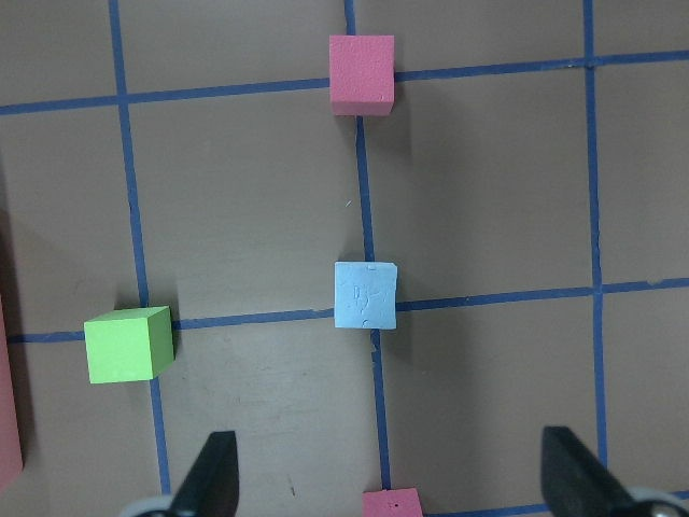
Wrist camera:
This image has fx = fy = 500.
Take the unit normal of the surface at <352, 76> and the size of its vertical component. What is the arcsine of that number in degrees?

78

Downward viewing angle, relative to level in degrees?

82

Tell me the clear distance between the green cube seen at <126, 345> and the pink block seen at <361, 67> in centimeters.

26

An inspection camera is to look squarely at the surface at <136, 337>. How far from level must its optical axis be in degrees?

82

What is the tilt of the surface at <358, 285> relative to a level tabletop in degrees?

12

